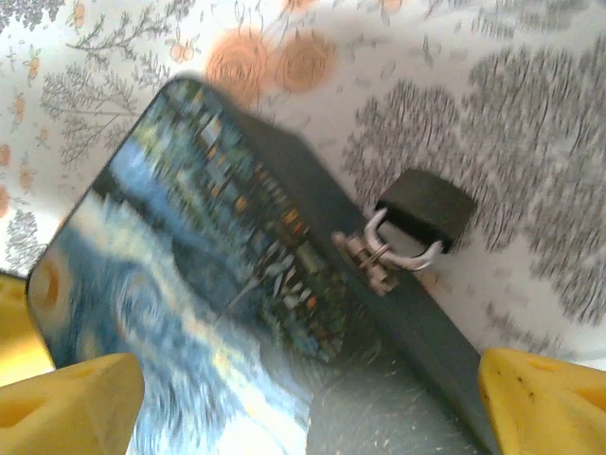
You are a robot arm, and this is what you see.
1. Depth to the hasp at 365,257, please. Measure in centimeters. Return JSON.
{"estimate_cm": 11.1}
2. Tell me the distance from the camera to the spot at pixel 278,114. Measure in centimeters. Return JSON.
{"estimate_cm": 19.0}
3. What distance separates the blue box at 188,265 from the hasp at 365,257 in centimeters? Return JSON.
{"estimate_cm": 5.6}
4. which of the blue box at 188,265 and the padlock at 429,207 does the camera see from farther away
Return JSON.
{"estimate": "padlock"}
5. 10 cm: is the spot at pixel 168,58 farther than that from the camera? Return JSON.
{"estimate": true}
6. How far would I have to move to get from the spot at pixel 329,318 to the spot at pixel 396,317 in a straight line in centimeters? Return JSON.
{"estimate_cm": 1.9}
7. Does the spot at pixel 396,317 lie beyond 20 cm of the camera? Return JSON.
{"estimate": false}
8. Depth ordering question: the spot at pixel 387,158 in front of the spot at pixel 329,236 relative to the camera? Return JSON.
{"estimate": false}
